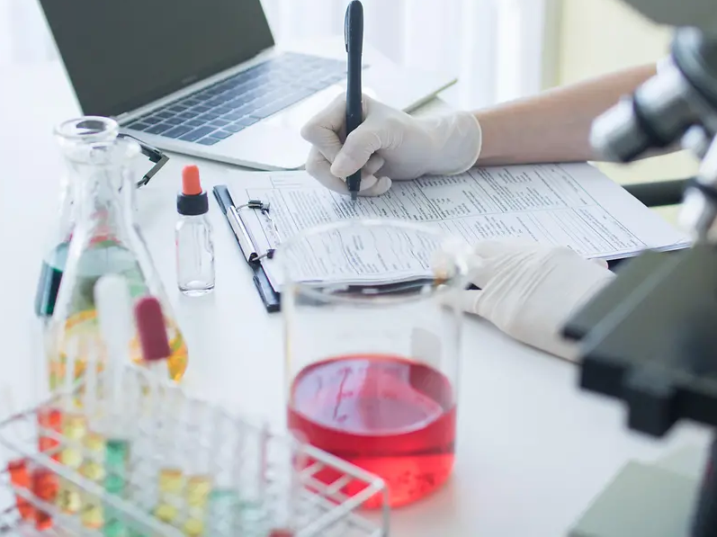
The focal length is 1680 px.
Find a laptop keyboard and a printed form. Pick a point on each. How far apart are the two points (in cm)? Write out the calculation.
Laptop keyboard: pixel (242, 98), depth ≈ 133.8 cm
Printed form: pixel (452, 213), depth ≈ 109.6 cm
Offset across the image ≈ 18.1 cm
Depth offset = 133.8 - 109.6 = 24.2 cm
Distance = √(offset across the image² + depth offset²) = √(18.1² + 24.2²) = 30.2 cm
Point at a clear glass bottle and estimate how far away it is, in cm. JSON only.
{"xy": [104, 254], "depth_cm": 86.9}
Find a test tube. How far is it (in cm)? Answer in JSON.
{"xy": [159, 410], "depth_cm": 76.7}
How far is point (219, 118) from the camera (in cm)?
128.5
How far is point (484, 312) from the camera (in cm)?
94.7
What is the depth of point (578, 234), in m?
1.055
